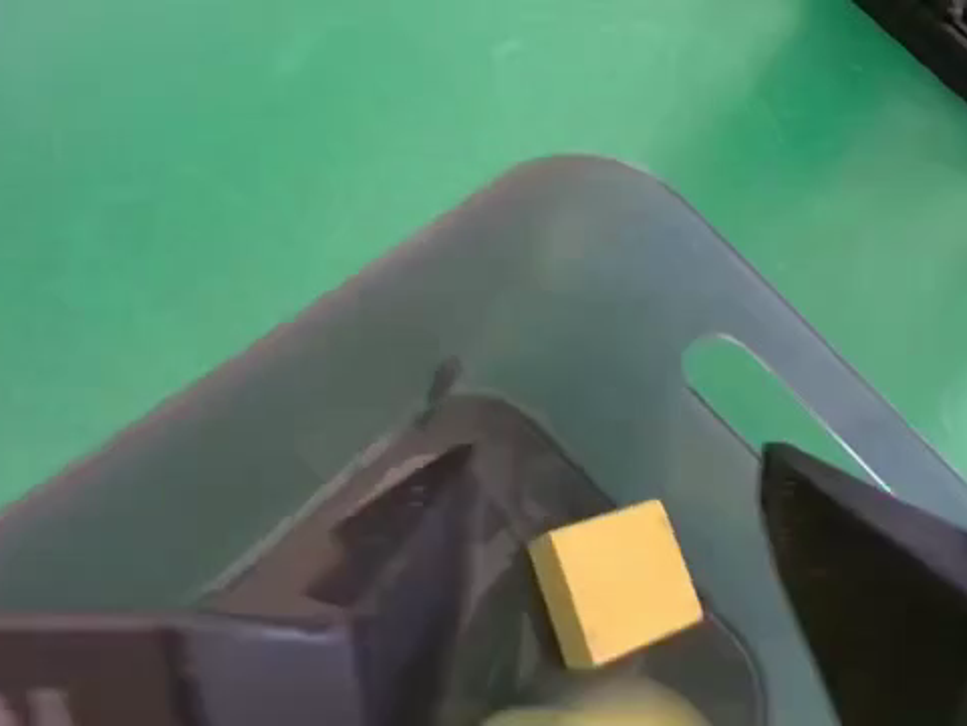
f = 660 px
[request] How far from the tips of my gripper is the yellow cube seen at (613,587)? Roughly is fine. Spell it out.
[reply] thirty-eight millimetres
